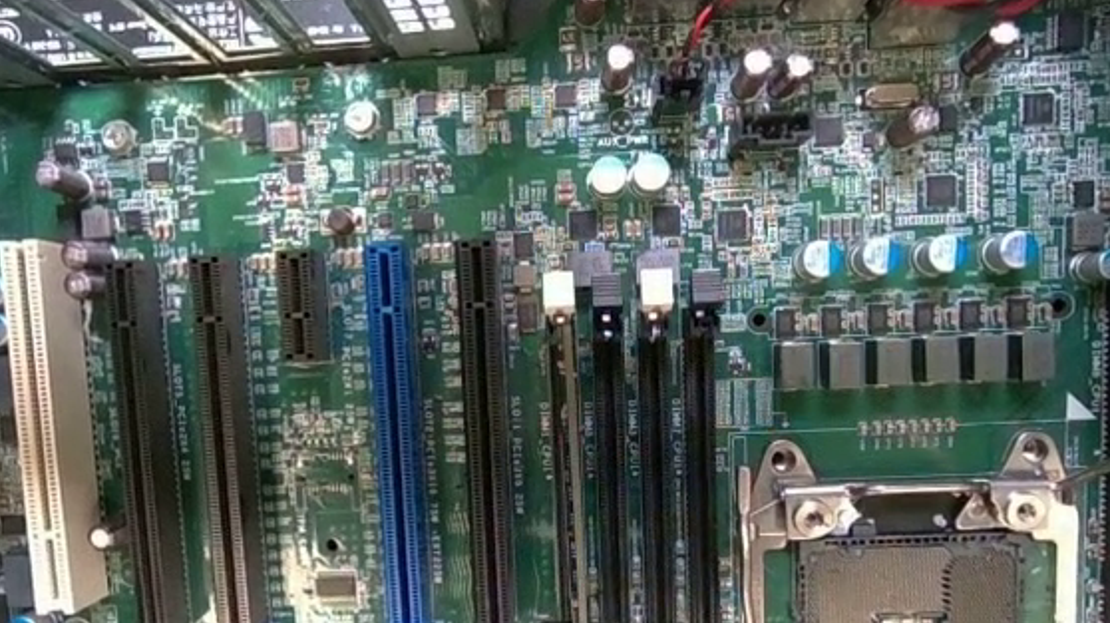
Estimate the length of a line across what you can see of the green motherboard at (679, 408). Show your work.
Physical size ≈ 23.6 cm
Edge pixels: (93, 427), (1105, 395)
Size in pixels = sqrt((1105 - 93)^2 + (427 - 395)^2) = 1013 px
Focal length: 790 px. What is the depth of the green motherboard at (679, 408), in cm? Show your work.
Distance = focal length * physical size / size in pixels = 790 * 23.6 / 1013 = 18.4 cm
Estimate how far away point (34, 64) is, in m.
0.173
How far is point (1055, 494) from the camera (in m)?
0.174
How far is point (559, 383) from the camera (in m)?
0.178
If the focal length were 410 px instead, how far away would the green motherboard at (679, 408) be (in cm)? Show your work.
Distance = focal length * physical size / size in pixels = 410 * 23.6 / 1013 = 9.6 cm
